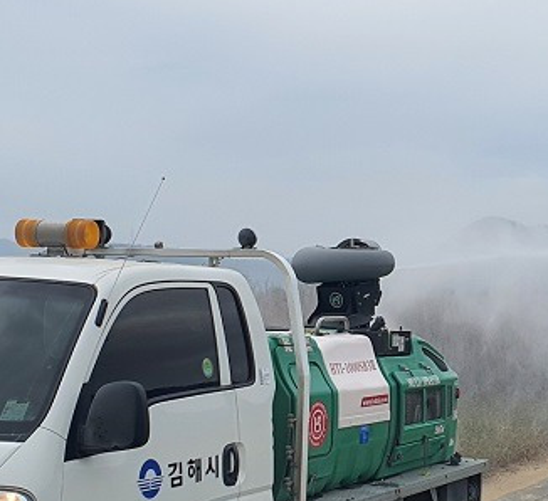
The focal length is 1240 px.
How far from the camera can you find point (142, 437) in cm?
478

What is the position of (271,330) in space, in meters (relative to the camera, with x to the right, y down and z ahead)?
(-0.01, 0.46, 7.11)

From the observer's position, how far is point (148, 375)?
525 cm

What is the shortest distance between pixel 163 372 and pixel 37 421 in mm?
819

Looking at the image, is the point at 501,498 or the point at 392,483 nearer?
the point at 392,483

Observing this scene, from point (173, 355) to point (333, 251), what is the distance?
266 centimetres

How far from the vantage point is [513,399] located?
21.5 metres

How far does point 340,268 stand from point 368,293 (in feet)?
1.14

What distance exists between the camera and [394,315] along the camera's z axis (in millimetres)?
23805

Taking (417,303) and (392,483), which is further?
(417,303)

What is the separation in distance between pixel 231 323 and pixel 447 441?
286 centimetres

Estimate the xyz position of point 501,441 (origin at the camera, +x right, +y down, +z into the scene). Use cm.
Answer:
(286, 239, 1541)

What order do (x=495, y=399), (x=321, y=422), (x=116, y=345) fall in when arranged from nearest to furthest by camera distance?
1. (x=116, y=345)
2. (x=321, y=422)
3. (x=495, y=399)

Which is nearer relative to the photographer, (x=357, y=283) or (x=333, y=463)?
(x=333, y=463)

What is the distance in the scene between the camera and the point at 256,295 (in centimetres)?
651

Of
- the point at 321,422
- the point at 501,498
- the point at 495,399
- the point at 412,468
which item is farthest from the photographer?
the point at 495,399

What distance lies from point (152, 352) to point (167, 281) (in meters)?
0.39

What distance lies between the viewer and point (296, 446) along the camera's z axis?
244 inches

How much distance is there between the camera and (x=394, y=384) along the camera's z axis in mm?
7426

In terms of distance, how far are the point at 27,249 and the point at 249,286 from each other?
47.5 inches

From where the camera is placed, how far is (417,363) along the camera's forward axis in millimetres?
7974

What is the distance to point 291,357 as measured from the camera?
650 cm

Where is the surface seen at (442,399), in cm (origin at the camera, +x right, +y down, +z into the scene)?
(112, 98, 812)
